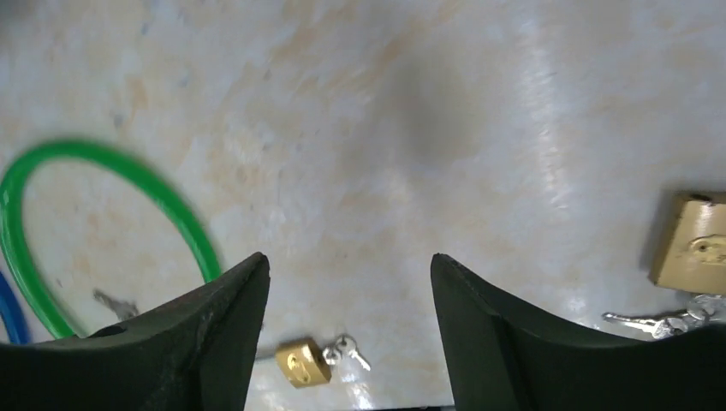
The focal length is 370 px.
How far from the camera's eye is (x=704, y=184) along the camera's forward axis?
18.6 cm

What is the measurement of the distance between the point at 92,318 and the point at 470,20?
37.3 cm

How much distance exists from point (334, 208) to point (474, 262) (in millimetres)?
93

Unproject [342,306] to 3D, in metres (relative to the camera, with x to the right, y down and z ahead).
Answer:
(-0.014, 0.069, 0.261)

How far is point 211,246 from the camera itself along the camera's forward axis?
0.865 ft

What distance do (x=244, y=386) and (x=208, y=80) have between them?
0.175 meters

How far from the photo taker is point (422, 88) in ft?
0.640

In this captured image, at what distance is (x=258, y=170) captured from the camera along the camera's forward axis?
0.233m

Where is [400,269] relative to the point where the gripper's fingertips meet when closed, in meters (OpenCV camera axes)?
(0.028, 0.019, 0.091)

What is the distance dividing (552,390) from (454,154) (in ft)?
0.522

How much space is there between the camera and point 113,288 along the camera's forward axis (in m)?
0.301

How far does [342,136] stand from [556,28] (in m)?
0.119

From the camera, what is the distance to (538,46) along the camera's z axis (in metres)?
0.177

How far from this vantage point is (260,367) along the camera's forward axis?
302 mm

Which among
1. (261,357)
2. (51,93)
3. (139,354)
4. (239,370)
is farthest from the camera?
(261,357)

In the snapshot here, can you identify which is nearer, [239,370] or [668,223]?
[239,370]

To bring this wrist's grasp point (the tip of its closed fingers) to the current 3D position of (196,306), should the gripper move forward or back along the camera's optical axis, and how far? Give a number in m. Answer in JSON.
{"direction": "back", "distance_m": 0.061}

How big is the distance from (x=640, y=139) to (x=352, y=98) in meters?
0.149

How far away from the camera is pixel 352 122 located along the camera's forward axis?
0.688ft

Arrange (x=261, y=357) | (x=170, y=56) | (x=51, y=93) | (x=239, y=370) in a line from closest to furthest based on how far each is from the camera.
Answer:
(x=239, y=370), (x=170, y=56), (x=51, y=93), (x=261, y=357)

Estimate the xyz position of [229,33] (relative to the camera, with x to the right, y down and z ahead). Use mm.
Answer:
(-75, -97, 204)

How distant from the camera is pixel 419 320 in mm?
252

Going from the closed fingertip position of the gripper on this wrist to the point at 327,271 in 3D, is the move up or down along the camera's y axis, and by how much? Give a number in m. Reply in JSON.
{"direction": "down", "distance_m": 0.022}

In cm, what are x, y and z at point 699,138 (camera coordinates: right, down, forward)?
(16.4, -3.4, 17.9)

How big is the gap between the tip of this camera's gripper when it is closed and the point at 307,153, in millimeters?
95

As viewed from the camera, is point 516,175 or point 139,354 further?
point 516,175
